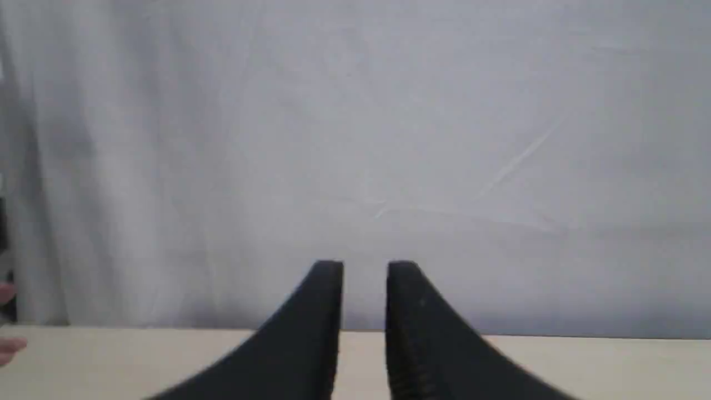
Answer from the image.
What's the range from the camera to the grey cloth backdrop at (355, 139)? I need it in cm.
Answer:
75.1 centimetres.
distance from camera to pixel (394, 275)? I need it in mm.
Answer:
107 millimetres.
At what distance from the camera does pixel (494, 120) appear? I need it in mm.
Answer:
692 millimetres.
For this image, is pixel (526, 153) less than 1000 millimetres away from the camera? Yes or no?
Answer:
Yes.
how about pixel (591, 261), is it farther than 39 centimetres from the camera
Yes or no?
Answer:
Yes.
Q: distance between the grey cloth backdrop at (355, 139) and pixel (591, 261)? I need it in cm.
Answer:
37.4 centimetres.
